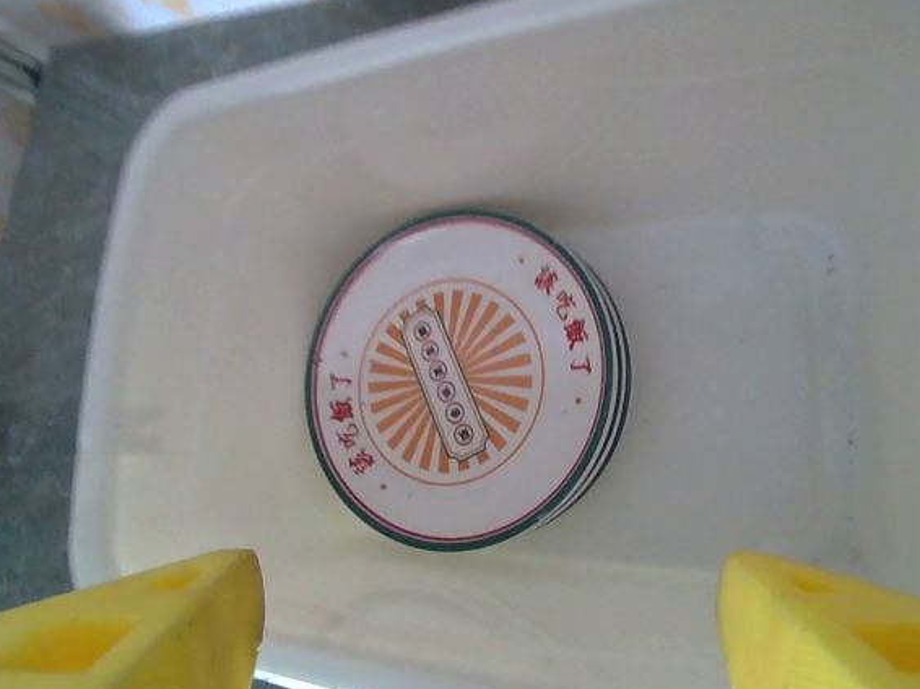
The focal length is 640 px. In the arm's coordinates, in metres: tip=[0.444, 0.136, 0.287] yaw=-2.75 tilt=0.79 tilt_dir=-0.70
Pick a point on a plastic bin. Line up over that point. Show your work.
Plastic bin: at (160, 169)
Spot straight below the gripper: (707, 515)
Error right in the image ~ -0.198 m
Error up in the image ~ 0.151 m
Image right, in the arm's axes = (cos(yaw), sin(yaw)) = (cos(-2.75), sin(-2.75)) = (-0.924, -0.382)
Image up, in the arm's axes = (-sin(yaw), cos(yaw)) = (0.382, -0.924)
Move = error right * image right + error up * image up = -0.198 * (-0.924, -0.382) + 0.151 * (0.382, -0.924) = (0.241, -0.064) m
Goal = tip + move = (0.444, 0.136) + (0.241, -0.064) = (0.685, 0.072) m
Distance to move = sqrt(0.241**2 + (-0.064)**2) = 0.249 m
Already lined up (within 0.02 m)? 0.249 >= 0.02, so no
